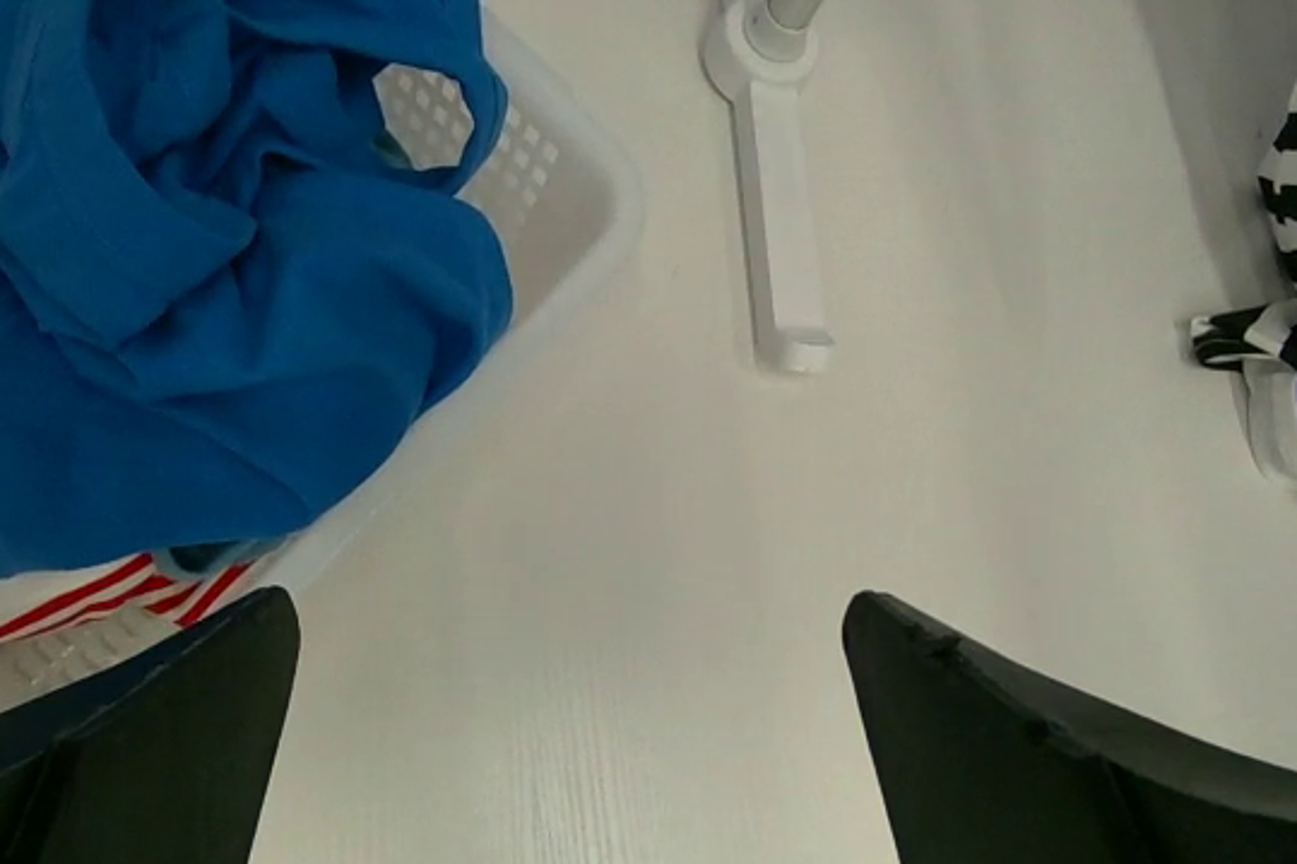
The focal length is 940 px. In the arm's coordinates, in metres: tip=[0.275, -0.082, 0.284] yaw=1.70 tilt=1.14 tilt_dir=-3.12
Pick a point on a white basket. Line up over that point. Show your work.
White basket: pixel (557, 186)
Where the gripper would land: (442, 696)
Error right in the picture ≈ 0.030 m
Error up in the picture ≈ 0.202 m
Picture right, in the arm's axes = (cos(yaw), sin(yaw)) = (cos(1.70), sin(1.70)) = (-0.129, 0.992)
Picture up, in the arm's axes = (-sin(yaw), cos(yaw)) = (-0.992, -0.129)
Move = error right · picture right + error up · picture up = 0.030 · (-0.129, 0.992) + 0.202 · (-0.992, -0.129) = (-0.204, 0.004) m
New position = tip + move = (0.275, -0.082) + (-0.204, 0.004) = (0.071, -0.078) m
Distance to move = √((-0.204)² + 0.004²) = 0.204 m
Lined up to begin with (within 0.02 m)? 0.204 ≥ 0.02, so no
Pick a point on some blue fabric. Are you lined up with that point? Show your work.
Blue fabric: pixel (210, 304)
Where the gripper would land: (442, 696)
Error right in the picture ≈ -0.086 m
Error up in the picture ≈ 0.107 m
Picture right, in the arm's axes = (cos(yaw), sin(yaw)) = (cos(1.70), sin(1.70)) = (-0.129, 0.992)
Picture up, in the arm's axes = (-sin(yaw), cos(yaw)) = (-0.992, -0.129)
Move = error right · picture right + error up · picture up = -0.086 · (-0.129, 0.992) + 0.107 · (-0.992, -0.129) = (-0.095, -0.099) m
New position = tip + move = (0.275, -0.082) + (-0.095, -0.099) = (0.180, -0.181) m
Distance to move = √((-0.095)² + (-0.099)²) = 0.137 m
Lined up (within 0.02 m)? 0.137 ≥ 0.02, so no
